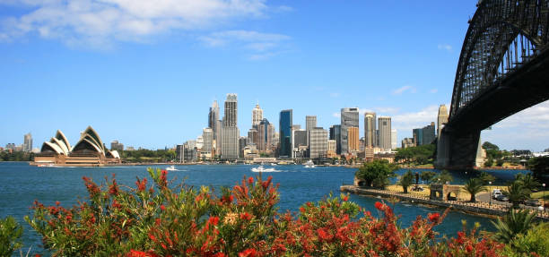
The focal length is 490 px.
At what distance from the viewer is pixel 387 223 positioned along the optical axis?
1134 centimetres

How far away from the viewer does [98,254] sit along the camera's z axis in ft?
34.8

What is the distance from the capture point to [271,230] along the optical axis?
1328 centimetres

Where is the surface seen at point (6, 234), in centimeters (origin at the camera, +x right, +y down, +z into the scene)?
(-610, 241, 1105)

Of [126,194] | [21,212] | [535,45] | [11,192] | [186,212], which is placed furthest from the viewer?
[11,192]

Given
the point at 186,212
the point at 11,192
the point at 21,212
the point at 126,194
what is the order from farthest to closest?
the point at 11,192
the point at 21,212
the point at 126,194
the point at 186,212

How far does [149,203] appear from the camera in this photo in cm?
1264

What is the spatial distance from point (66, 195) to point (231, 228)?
69.2 meters

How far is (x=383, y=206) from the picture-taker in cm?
1127

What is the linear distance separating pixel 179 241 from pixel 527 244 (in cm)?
1480

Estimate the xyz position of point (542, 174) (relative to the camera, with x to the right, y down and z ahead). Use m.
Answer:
(38.02, 6.50, 68.94)

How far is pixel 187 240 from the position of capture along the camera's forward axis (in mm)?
7523

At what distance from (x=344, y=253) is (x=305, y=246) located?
95 centimetres

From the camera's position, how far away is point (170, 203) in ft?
32.8

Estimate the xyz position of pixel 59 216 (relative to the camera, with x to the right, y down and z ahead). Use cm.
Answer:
(-575, 235, 1299)

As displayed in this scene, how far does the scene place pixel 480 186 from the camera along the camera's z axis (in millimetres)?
54281

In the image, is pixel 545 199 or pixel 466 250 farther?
pixel 545 199

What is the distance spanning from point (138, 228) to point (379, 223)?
5764 mm

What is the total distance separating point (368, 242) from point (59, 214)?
8.26 metres

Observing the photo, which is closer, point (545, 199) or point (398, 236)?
point (398, 236)

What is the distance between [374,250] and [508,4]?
7409 centimetres

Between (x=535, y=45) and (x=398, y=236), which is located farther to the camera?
(x=535, y=45)

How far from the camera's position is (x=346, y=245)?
1154cm
